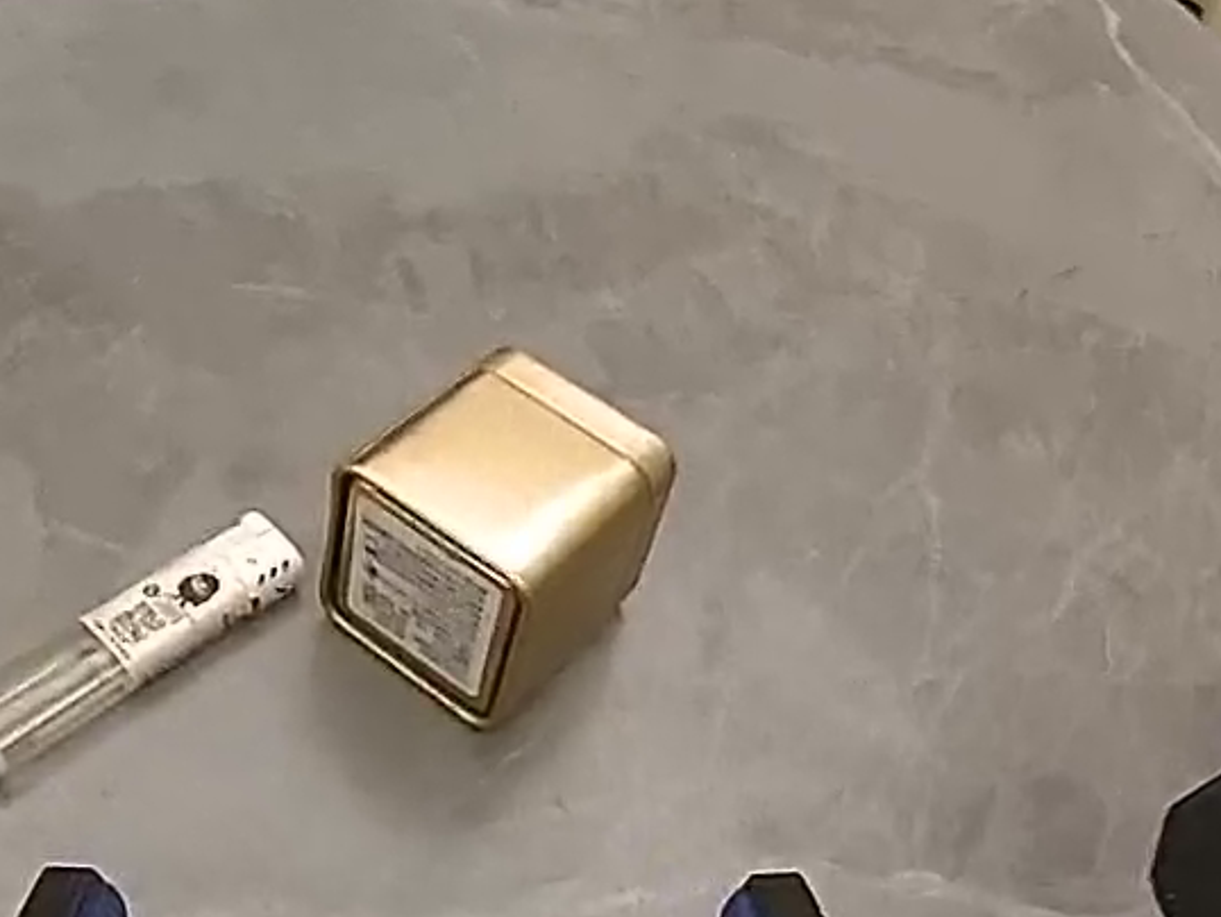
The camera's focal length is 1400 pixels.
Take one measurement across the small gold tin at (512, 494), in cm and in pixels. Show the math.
Physical span: about 6.8 cm
Endpoints: (388, 665), (589, 390)
Span in pixels = sqrt((589 - 388)^2 + (665 - 390)^2) = 341 px
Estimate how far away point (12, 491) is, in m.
0.31
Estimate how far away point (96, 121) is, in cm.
40.8
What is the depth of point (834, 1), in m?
0.54
